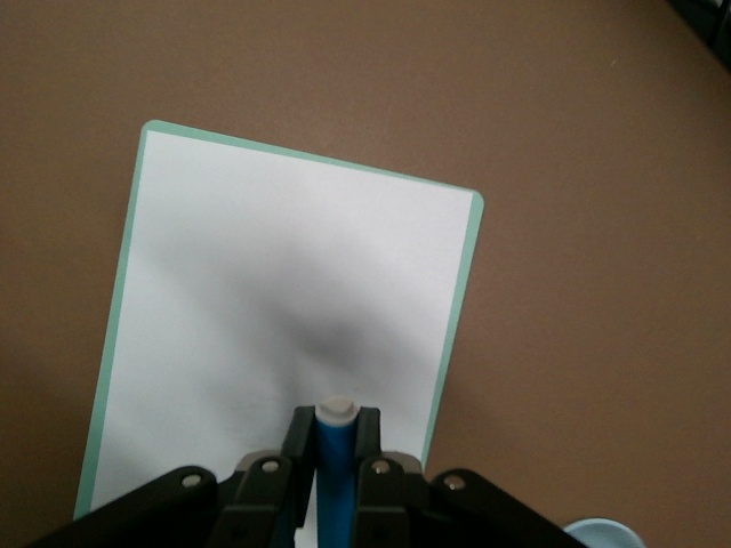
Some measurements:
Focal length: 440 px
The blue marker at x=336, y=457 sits 6.0 in from the camera.
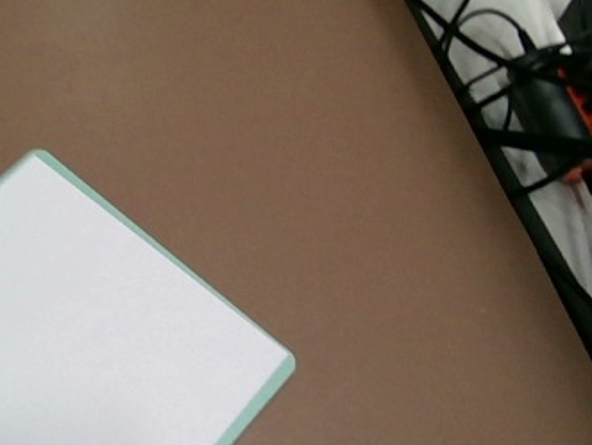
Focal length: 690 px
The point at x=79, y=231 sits 16.6 in from the camera.
